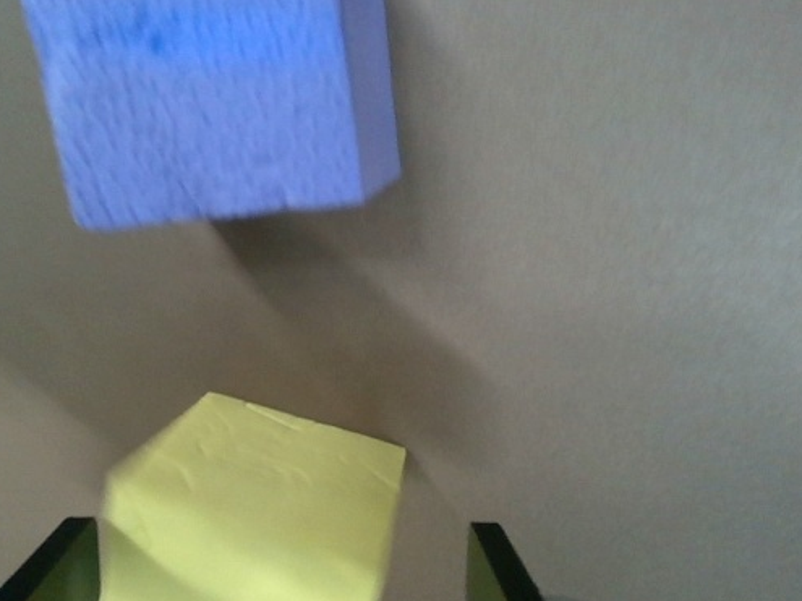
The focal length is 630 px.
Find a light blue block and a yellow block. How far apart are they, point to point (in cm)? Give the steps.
Light blue block: at (216, 67), depth ≈ 10.6 cm
Yellow block: at (248, 524), depth ≈ 14.0 cm
Difference across the image ≈ 8.9 cm
Depth difference = 14.0 - 10.6 = 3.4 cm
Total distance = sqrt(difference across the image^2 + depth difference^2) = sqrt(8.9^2 + 3.4^2) = 9.5 cm
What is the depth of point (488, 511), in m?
0.188
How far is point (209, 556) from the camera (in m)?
0.137
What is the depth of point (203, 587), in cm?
13.9
